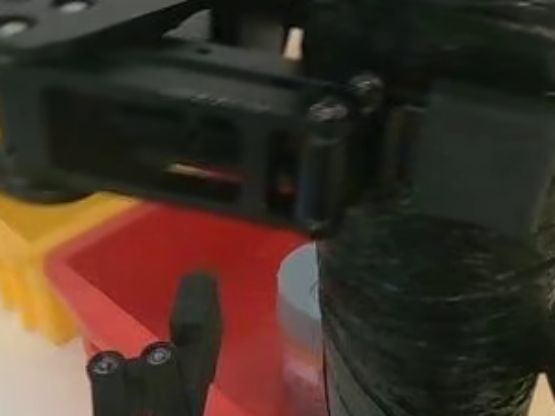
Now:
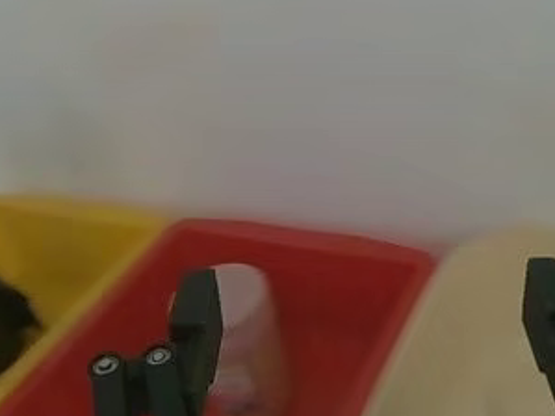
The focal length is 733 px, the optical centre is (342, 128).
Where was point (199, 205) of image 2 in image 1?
hidden
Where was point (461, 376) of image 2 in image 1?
out of view
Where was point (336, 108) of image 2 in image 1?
out of view
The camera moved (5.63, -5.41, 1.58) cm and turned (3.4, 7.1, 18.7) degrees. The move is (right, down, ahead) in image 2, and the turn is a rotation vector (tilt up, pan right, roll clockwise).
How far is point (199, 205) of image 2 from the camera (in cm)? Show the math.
Same point in image 1: hidden, so can't triangulate
Depth ≈ 49.7 cm
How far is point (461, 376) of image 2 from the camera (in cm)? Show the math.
Same point in image 1: out of view, so can't triangulate
Depth ≈ 39.0 cm
